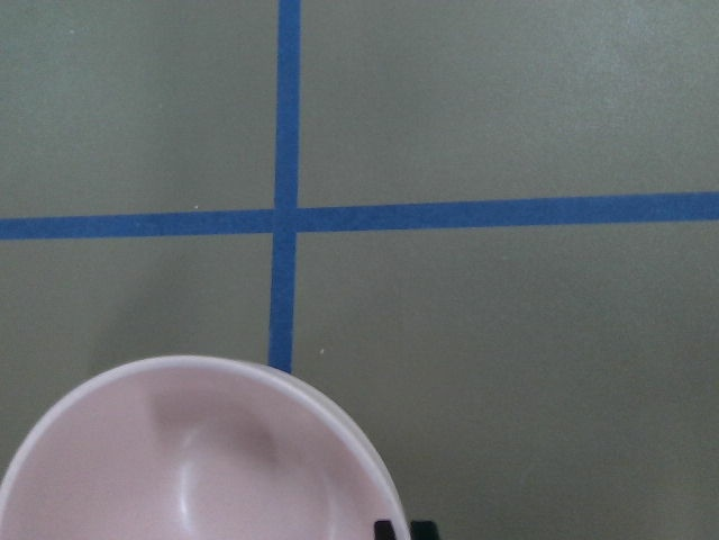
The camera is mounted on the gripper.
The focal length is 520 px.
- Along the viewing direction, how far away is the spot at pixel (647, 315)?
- roughly 17.8 centimeters
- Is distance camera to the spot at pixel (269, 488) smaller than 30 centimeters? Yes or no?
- yes
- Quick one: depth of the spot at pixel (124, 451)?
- roughly 17.7 centimeters
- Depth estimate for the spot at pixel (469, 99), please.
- roughly 20.0 centimeters
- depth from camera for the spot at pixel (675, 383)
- roughly 17.4 centimeters
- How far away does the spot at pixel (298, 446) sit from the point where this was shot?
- roughly 18.7 centimeters
